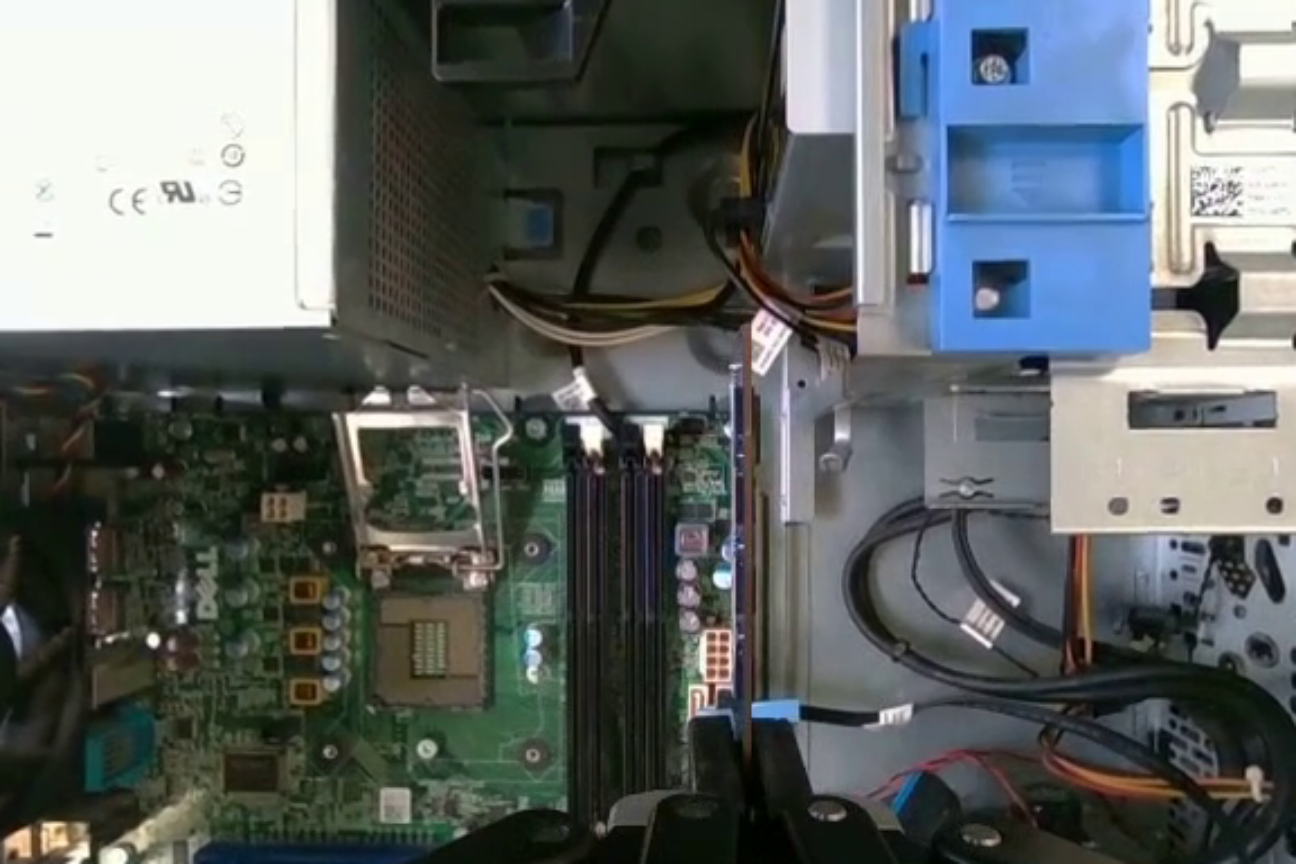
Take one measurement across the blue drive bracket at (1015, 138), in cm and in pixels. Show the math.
Real span ≈ 4.1 cm
Edges: (923, 139), (1146, 137)
Span in the image = √((1146 - 923)² + (139 - 137)²) = 223 px
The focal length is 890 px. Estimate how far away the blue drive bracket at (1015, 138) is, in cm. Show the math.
Distance from the camera = focal length · real span / span in the image = 890 · 4.1 / 223 = 16.4 cm
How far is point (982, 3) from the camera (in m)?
0.163
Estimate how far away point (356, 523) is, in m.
0.314
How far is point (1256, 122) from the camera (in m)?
0.171
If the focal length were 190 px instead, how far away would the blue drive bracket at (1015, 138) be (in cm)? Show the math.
Distance from the camera = focal length · real span / span in the image = 190 · 4.1 / 223 = 3.5 cm
